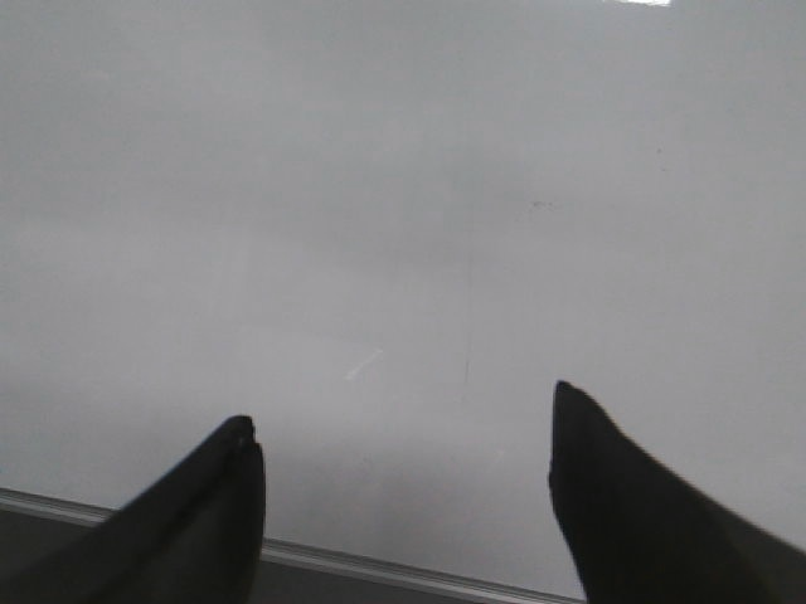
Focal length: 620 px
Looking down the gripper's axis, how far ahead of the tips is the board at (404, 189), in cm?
19.3
